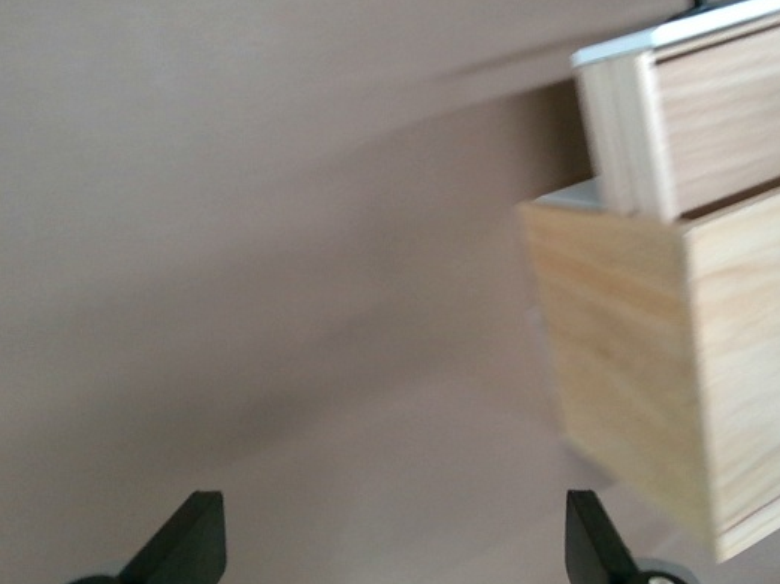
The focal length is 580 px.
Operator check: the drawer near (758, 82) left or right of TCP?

right

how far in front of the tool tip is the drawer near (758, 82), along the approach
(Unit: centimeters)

~26.5 centimeters

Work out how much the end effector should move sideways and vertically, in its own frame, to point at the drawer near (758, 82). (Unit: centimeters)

24.3 centimeters to the right, 18.4 centimeters up

